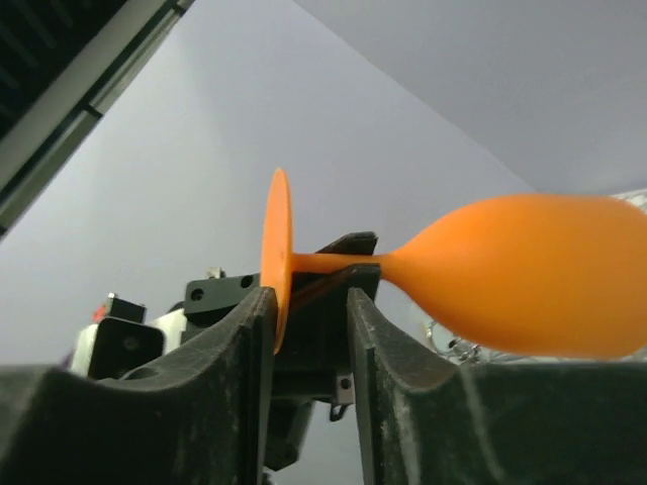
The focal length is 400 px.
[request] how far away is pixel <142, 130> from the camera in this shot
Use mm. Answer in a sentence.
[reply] Along the camera's viewing axis, pixel <142, 130> is 779 mm out.
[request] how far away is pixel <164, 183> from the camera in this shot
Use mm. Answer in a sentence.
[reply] Along the camera's viewing axis, pixel <164, 183> is 783 mm out.
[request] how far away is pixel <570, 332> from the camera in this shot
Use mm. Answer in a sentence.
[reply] Along the camera's viewing axis, pixel <570, 332> is 163 mm out.
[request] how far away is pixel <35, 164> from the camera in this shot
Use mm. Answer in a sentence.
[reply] Along the camera's viewing axis, pixel <35, 164> is 2368 mm out.
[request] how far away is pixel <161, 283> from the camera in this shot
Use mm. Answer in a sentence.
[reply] Along the camera's viewing axis, pixel <161, 283> is 775 mm out.
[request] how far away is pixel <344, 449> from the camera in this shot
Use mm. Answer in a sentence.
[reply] Along the camera's viewing axis, pixel <344, 449> is 847 mm out.
